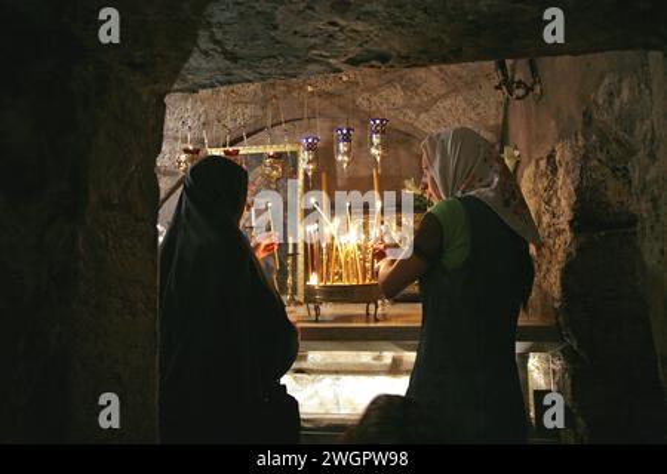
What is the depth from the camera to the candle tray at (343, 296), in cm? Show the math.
Edge pixels: (304, 299), (381, 299)
Real span parallel to the image plane ≈ 35.4 cm
Apparent span = 381 - 304 = 77 px
Focal length ≈ 540 px
Distance from the camera = focal length × real span / apparent span = 540 × 35.4 / 77 = 248.3 cm
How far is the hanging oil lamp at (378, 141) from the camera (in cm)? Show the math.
Edge pixels: (383, 118), (378, 171)
Real span parallel to the image plane ≈ 35.7 cm
Apparent span = √((383 - 378)² + (171 - 118)²) = 53 px
Distance from the camera = focal length × real span / apparent span = 540 × 35.7 / 53 = 363.7 cm
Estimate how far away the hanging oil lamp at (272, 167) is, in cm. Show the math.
Edge pixels: (274, 151), (272, 188)
Real span parallel to the image plane ≈ 24.9 cm
Apparent span = √((274 - 272)² + (188 - 151)²) = 37 px
Distance from the camera = focal length × real span / apparent span = 540 × 24.9 / 37 = 363.4 cm
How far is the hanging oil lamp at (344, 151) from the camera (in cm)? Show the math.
Edge pixels: (344, 126), (344, 170)
Real span parallel to the image plane ≈ 29.4 cm
Apparent span = 170 - 126 = 44 px
Distance from the camera = focal length × real span / apparent span = 540 × 29.4 / 44 = 360.8 cm
